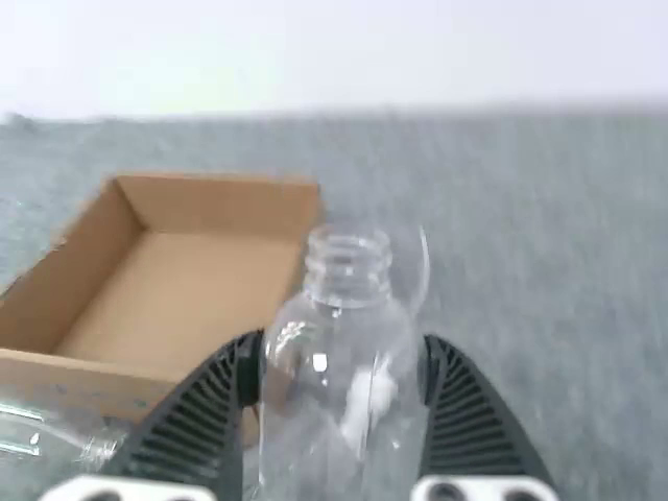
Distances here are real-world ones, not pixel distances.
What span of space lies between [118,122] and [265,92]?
0.172 metres

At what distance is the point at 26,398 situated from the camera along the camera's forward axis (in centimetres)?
26.0

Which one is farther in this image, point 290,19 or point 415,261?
point 290,19

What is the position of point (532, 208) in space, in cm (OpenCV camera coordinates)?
(14.4, -3.3, 35.9)

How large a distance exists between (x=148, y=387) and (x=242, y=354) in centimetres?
13.4

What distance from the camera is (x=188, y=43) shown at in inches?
17.87

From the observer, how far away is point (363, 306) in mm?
104

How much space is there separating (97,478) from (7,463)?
0.223 metres

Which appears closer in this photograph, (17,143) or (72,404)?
(72,404)

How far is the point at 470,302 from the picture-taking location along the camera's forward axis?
0.299m

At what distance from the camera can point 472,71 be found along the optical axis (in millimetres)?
446

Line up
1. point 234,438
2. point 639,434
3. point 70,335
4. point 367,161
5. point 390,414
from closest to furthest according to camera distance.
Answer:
point 234,438 → point 390,414 → point 639,434 → point 70,335 → point 367,161

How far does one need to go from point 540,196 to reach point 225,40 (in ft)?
1.044

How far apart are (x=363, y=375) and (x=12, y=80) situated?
575mm

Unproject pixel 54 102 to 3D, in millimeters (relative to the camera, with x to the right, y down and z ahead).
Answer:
(-316, -163, 516)

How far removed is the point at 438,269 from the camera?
0.321m

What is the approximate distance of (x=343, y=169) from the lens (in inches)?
16.39

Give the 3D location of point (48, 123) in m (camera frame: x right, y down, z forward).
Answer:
(-0.332, -0.144, 0.530)

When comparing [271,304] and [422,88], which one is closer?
[271,304]

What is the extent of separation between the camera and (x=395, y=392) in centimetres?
10.8

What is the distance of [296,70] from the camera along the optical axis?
461mm

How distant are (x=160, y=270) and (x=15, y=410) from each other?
121 mm

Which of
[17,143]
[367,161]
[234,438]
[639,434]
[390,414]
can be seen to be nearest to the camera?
[234,438]
